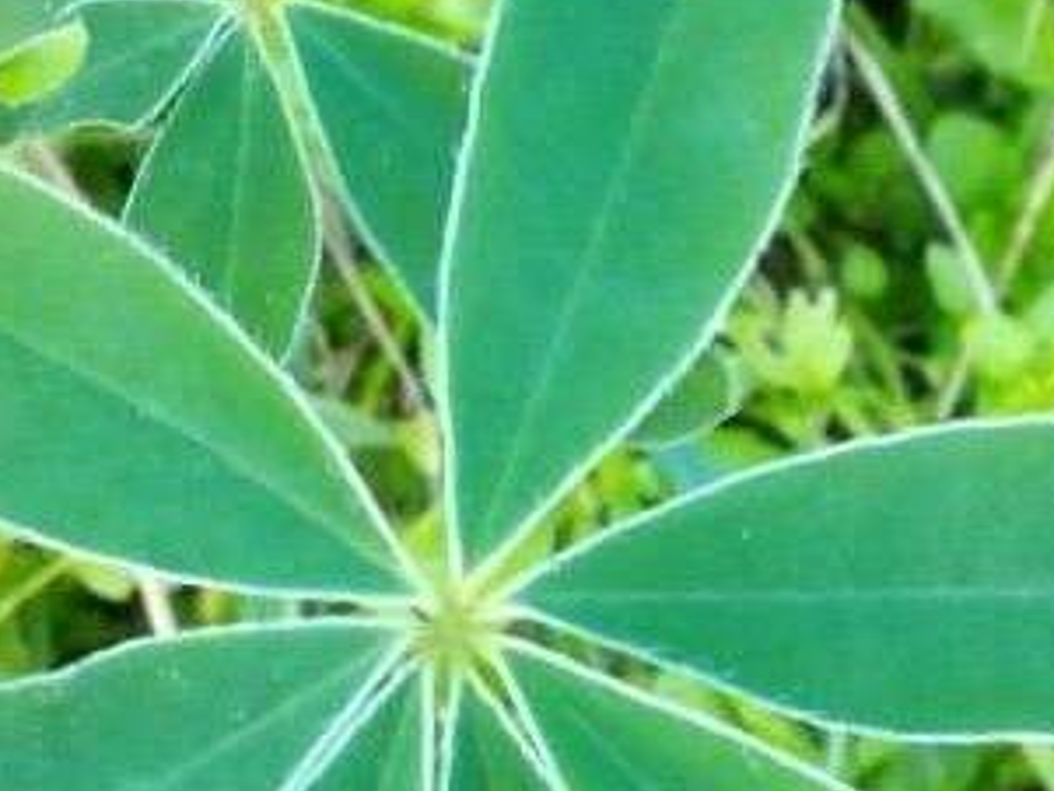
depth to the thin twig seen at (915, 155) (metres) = 0.279
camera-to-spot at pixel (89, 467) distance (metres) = 0.193
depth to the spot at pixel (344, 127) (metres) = 0.222
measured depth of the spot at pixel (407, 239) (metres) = 0.222
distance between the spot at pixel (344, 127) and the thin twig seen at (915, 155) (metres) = 0.067
